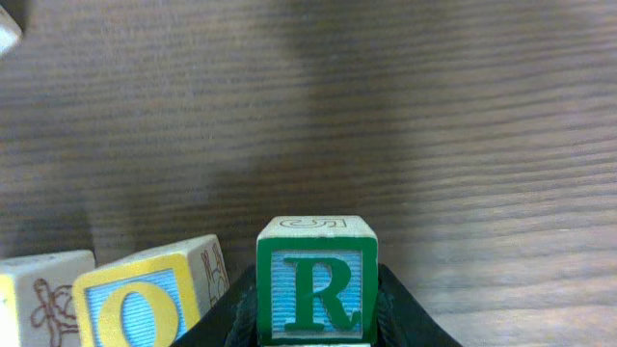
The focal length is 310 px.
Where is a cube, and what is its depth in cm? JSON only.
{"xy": [315, 250], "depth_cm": 7.7}
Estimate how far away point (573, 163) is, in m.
0.113
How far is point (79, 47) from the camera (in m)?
0.109
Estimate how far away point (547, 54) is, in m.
0.114
